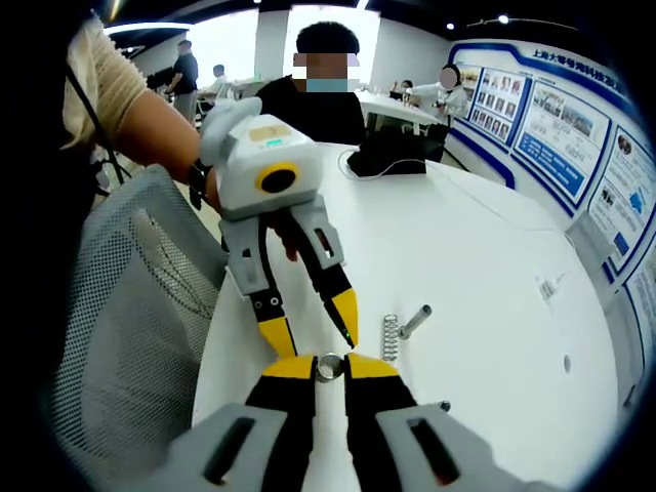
more remote of the spot at (370, 280) and the spot at (292, 183):
the spot at (370, 280)
the spot at (292, 183)–the spot at (192, 260) distance:
18 cm
farther of the spot at (305, 212) and the spot at (192, 260):
the spot at (192, 260)
